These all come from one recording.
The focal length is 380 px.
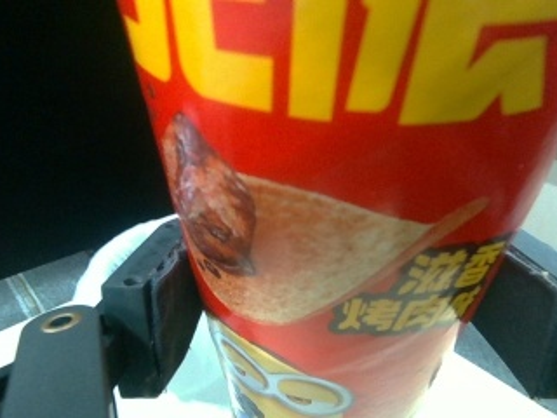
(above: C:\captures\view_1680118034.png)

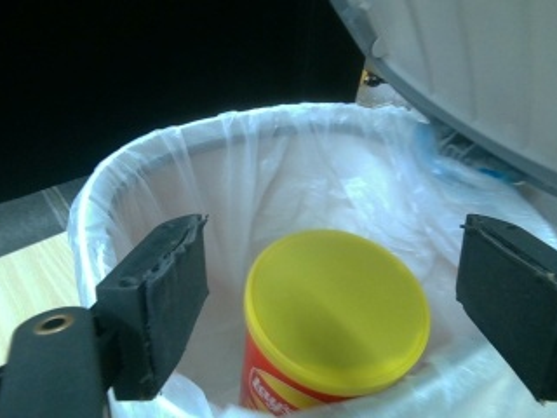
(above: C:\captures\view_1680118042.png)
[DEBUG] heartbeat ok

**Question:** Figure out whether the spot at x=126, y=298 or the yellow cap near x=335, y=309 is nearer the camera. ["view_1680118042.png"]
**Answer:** the spot at x=126, y=298

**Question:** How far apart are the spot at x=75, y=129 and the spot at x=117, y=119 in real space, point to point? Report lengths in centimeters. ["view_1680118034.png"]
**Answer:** 12.0 cm

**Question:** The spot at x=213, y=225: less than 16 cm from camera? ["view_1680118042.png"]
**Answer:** nope

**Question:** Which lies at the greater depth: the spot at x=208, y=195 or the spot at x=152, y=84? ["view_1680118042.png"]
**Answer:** the spot at x=152, y=84

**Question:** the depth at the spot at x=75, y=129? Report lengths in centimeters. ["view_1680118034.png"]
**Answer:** 113.2 cm

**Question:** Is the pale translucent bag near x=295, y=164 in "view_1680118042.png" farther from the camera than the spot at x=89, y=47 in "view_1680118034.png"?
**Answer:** nope

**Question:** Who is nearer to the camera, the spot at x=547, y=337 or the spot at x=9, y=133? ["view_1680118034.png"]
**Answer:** the spot at x=547, y=337

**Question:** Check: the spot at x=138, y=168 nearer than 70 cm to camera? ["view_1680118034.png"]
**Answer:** nope

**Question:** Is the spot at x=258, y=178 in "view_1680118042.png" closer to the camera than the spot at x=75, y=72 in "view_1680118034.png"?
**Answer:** yep

